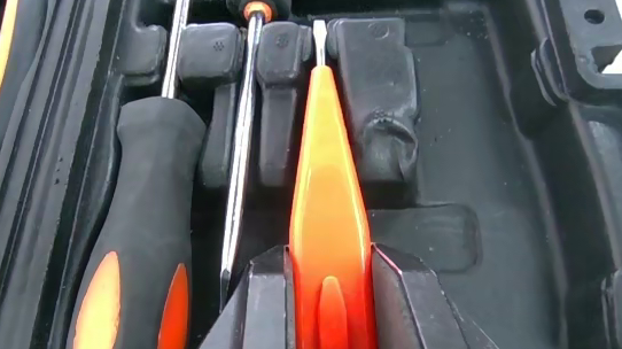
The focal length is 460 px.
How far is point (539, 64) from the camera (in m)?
0.117
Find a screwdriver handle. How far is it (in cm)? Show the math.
Pixel: (126, 328)
Edge pixels: (83, 280), (189, 296)
Apparent span = sqrt((189 - 83)**2 + (296 - 280)**2) = 107 px
Physical span ~ 2.3 cm
Depth = focal length * physical span / apparent span = 460 * 2.3 / 107 = 9.9 cm
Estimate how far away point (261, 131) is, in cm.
11.9
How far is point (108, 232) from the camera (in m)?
0.104
